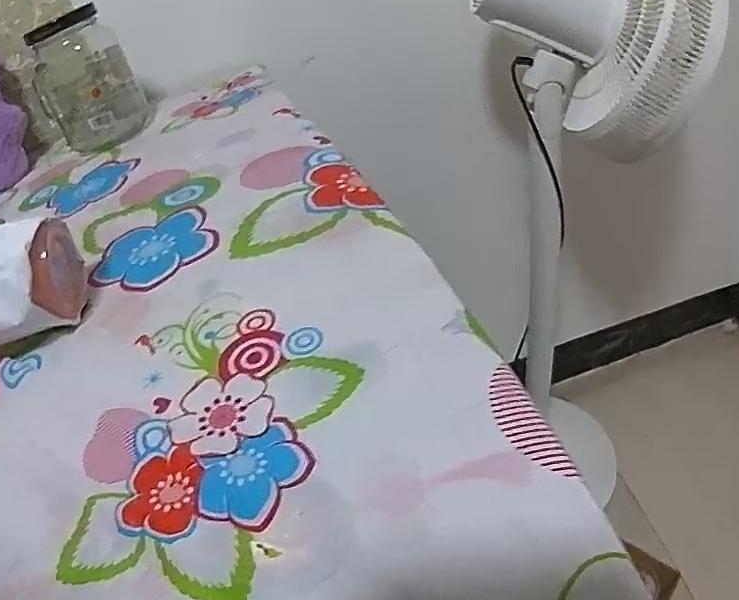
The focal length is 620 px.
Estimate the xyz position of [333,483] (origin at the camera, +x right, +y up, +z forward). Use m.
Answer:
(-0.011, -0.057, 0.187)

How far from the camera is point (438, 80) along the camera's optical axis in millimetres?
771

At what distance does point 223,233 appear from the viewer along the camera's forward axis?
13.33 inches

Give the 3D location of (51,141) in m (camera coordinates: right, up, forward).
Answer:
(-0.354, 0.204, 0.636)

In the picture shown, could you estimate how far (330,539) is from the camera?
0.557 ft

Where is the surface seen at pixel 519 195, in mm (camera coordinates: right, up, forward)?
(224, 162, 897)

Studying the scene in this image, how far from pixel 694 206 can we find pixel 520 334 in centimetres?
42.1

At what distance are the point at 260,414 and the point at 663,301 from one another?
111.2cm

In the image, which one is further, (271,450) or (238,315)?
(238,315)

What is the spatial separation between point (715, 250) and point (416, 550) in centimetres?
117.2

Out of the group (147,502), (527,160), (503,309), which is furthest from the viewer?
(503,309)

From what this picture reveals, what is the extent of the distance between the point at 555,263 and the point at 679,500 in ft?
1.608

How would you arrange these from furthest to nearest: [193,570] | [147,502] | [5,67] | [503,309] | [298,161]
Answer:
[503,309] > [5,67] > [298,161] > [147,502] > [193,570]

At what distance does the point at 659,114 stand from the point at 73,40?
0.546 meters

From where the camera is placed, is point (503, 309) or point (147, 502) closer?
point (147, 502)

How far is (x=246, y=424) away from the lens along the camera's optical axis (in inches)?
8.44

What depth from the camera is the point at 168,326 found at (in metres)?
0.276

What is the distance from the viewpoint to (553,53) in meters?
0.627

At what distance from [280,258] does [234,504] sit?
0.144m

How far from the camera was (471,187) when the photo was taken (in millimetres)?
867

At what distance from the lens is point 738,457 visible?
0.965 metres

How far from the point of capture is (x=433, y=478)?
181 mm

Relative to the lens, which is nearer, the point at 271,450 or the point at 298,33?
the point at 271,450
